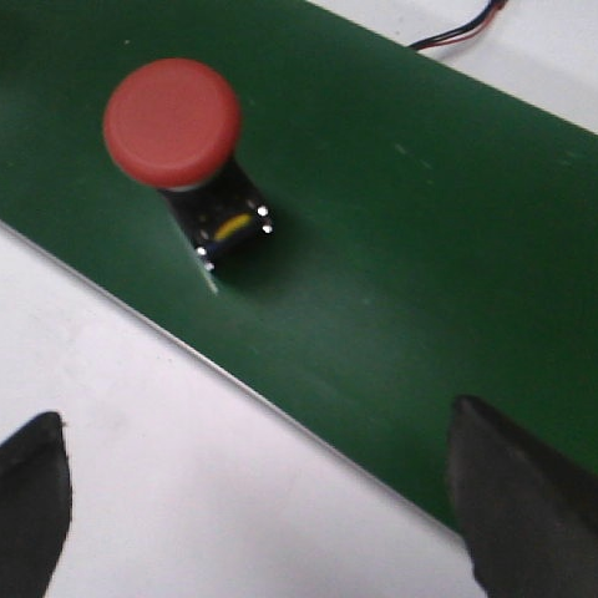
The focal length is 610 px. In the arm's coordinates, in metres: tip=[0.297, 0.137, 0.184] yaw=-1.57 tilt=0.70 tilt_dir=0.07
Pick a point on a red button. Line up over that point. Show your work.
Red button: pixel (173, 117)
Spot straight below the gripper: (286, 480)
Offset right in the picture ≈ -0.025 m
Offset up in the picture ≈ 0.092 m
Picture right, in the arm's axes = (cos(yaw), sin(yaw)) = (cos(-1.57), sin(-1.57)) = (0.001, -1.000)
Picture up, in the arm's axes = (-sin(yaw), cos(yaw)) = (1.000, 0.001)
Move = offset right × picture right + offset up × picture up = -0.025 × (0.001, -1.000) + 0.092 × (1.000, 0.001) = (0.092, 0.025) m
New position = tip + move = (0.297, 0.137) + (0.092, 0.025) = (0.389, 0.162) m
Length of the move = √(0.092² + 0.025²) = 0.095 m
Lined up already (within 0.02 m)? 0.095 ≥ 0.02, so no
